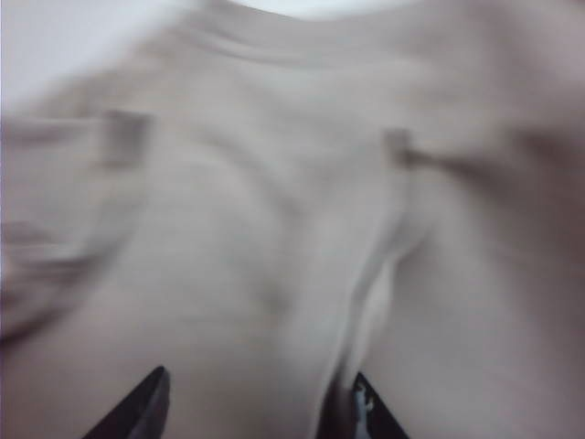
In camera coordinates, pixel column 316, row 40 has a depth of 21cm.
Of pixel column 288, row 283 and pixel column 518, row 280, the more distant from the viewpoint is pixel column 288, row 283.
The T-shirt located at column 292, row 230 lies at roughly 20cm from the camera.
Straight-line distance, pixel column 511, row 217 to pixel column 288, row 283: 10cm.
Between pixel column 511, row 217 and pixel column 274, row 167, the object deeper in the scene is pixel column 274, row 167.
The estimated distance from pixel column 518, row 280 to the T-shirt located at column 292, row 230 is 10cm.
